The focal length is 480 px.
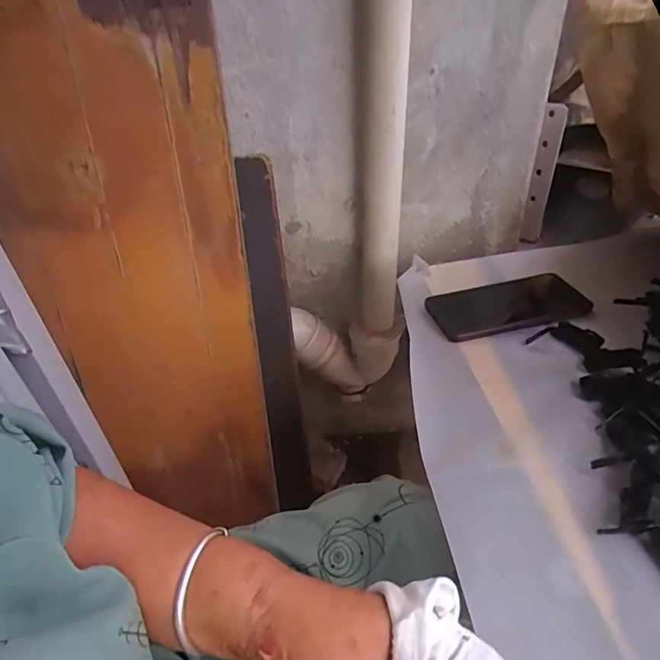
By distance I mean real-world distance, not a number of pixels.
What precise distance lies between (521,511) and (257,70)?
54.5 centimetres

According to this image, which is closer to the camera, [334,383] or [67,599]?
[67,599]

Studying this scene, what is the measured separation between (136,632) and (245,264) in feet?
1.443

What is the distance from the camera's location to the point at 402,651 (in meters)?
0.216

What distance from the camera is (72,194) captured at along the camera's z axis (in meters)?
0.568

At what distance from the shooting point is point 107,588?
23.1cm

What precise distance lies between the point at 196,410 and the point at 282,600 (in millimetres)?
513

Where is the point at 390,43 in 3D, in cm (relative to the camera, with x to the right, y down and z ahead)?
(6.5, -30.8, 52.1)

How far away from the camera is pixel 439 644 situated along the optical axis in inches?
8.77

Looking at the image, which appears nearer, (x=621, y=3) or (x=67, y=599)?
(x=67, y=599)

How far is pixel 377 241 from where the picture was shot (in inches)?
26.14

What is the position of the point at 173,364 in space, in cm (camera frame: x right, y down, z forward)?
(-22.9, 5.1, 70.7)

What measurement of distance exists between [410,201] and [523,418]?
1.197 feet

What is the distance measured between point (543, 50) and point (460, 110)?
10.5cm

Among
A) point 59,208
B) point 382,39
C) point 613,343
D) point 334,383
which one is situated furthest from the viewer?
point 334,383

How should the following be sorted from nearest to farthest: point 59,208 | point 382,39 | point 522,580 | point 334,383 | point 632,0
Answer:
point 522,580, point 632,0, point 382,39, point 59,208, point 334,383

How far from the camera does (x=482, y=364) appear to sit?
47.6cm

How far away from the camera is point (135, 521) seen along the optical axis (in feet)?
0.919

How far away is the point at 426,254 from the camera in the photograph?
72.5 cm

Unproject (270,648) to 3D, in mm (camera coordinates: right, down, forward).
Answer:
(-27, 145, 221)

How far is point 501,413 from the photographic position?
418mm

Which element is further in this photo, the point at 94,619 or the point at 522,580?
the point at 522,580

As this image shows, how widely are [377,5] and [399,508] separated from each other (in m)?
0.507
